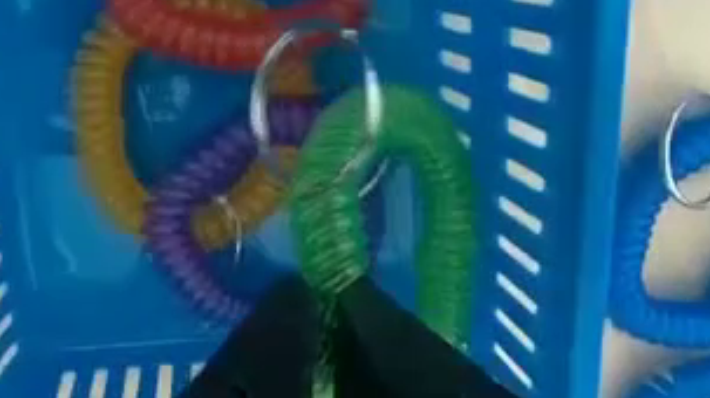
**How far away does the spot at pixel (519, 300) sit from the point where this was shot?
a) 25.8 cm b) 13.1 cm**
b) 13.1 cm

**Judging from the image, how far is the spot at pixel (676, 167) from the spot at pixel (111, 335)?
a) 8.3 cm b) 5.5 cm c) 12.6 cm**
c) 12.6 cm

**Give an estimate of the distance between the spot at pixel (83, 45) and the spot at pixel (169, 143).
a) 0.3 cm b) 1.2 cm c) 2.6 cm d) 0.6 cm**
c) 2.6 cm

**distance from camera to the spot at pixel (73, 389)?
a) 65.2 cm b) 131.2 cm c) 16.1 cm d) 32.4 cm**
c) 16.1 cm

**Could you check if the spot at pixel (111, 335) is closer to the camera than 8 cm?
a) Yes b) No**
b) No

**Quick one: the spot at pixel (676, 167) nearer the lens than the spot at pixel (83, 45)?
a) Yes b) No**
b) No

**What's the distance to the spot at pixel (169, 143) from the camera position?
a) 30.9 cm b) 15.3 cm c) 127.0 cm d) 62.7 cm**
b) 15.3 cm

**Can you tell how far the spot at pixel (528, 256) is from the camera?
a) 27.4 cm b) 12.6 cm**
b) 12.6 cm

